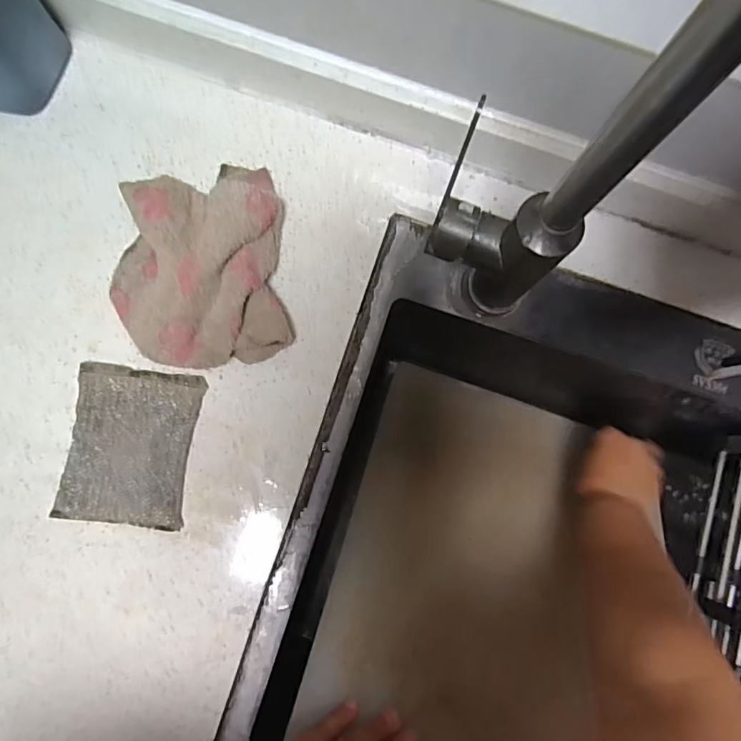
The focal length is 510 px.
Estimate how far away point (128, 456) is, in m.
0.377
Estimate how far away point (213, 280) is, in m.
0.365
